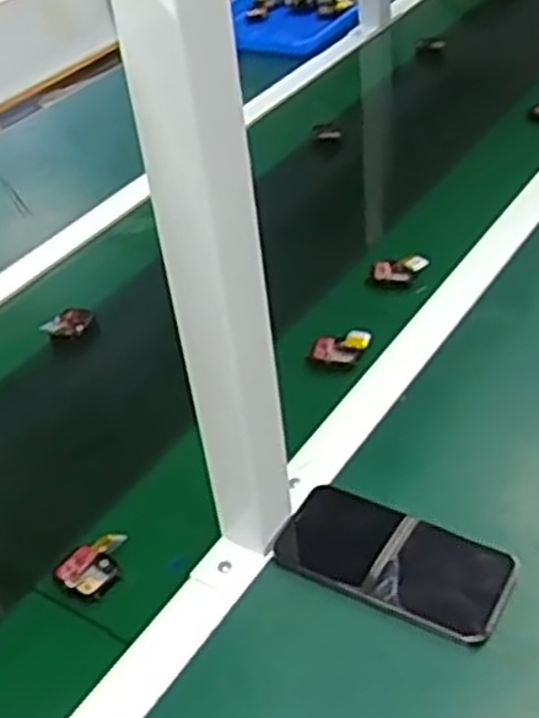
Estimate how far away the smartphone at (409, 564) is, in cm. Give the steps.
Edge pixels: (290, 516), (502, 605)
True size across the view ≈ 16.1 cm
Size in the image = √((502 − 290)² + (605 − 516)²) = 230 px
Focal length ≈ 880 px
Depth = focal length × true size / size in the image = 880 × 16.1 / 230 = 61.6 cm
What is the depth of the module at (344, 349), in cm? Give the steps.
Edge pixels: (310, 350), (368, 348)
True size across the view ≈ 5.3 cm
Size in the image = √((368 − 310)² + (350 − 348)²) = 58 px
Depth = focal length × true size / size in the image = 880 × 5.3 / 58 = 80.4 cm
